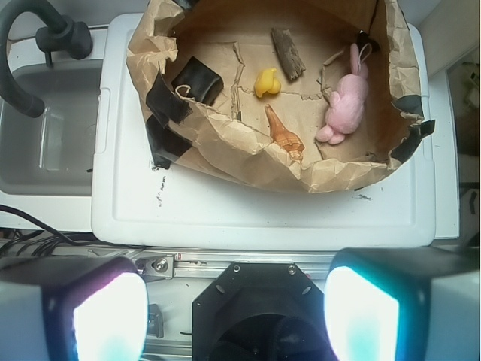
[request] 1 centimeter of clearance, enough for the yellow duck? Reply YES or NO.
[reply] NO
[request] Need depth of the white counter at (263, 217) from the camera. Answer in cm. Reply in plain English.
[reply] Roughly 29 centimeters.
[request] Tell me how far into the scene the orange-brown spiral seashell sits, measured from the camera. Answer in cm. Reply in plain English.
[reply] Approximately 28 centimeters.
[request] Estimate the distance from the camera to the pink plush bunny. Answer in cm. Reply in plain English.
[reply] Roughly 26 centimeters from the viewpoint.
